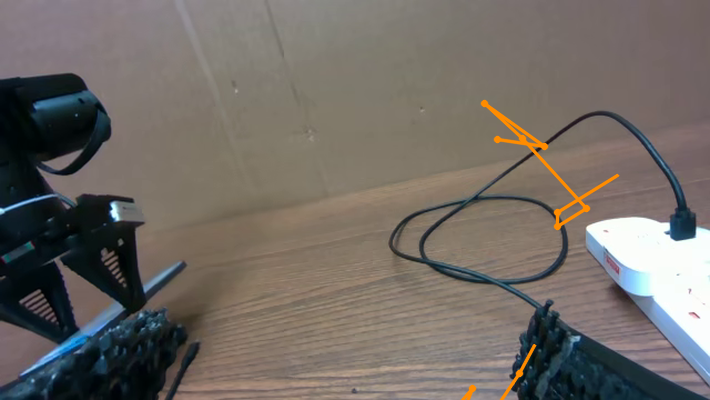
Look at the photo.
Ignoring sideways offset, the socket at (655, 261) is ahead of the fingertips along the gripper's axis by 5.6 inches.
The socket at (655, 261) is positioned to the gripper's right.
